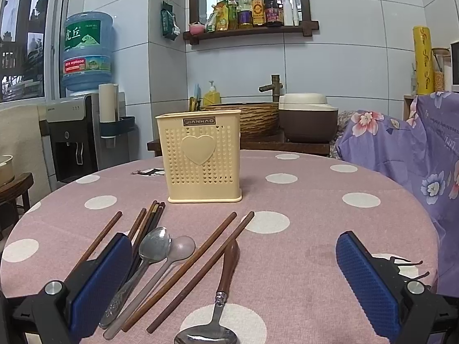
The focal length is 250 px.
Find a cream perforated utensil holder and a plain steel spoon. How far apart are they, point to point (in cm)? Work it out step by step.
Cream perforated utensil holder: at (199, 144), depth ≈ 41.1 cm
Plain steel spoon: at (156, 244), depth ≈ 28.7 cm
Gap across the image ≈ 13.5 cm
Depth gap = 41.1 − 28.7 = 12.4 cm
Distance = √(gap across the image² + depth gap²) = √(13.5² + 12.4²) = 18.3 cm
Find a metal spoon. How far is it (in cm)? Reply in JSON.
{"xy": [206, 341], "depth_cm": 14.2}
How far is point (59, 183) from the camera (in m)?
1.071
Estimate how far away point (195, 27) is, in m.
1.281
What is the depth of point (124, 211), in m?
0.406
